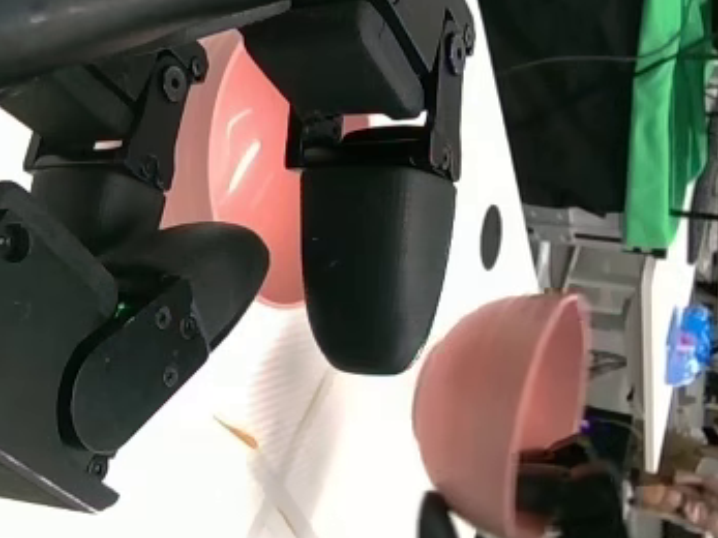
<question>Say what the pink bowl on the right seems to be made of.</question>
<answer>It seems to be made of plastic.</answer>
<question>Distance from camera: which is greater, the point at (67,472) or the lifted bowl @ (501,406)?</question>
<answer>The lifted bowl @ (501,406)</answer>
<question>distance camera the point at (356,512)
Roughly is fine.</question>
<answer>Approx. 0.54 m</answer>
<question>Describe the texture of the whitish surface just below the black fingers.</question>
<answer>Fine parallel ridges</answer>
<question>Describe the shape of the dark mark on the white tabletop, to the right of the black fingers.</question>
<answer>It is an oval.</answer>
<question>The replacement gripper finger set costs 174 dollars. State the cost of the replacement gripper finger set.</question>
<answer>174 dollars</answer>
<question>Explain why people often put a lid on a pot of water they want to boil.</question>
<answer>A lid traps heat, so the water boils sooner.</answer>
